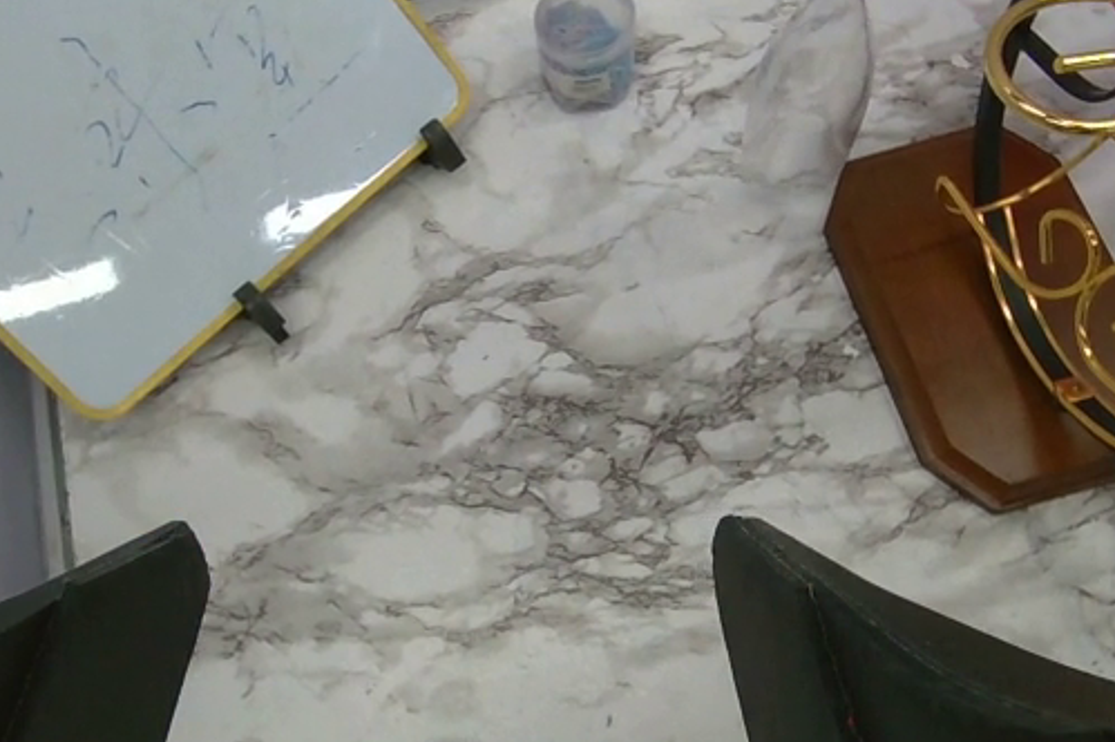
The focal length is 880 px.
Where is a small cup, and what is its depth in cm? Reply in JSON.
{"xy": [588, 10], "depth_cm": 51.1}
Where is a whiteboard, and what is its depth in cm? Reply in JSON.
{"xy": [141, 117], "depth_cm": 48.0}
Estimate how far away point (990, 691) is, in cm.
7.4
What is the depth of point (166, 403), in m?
0.526
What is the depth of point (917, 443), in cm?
46.3
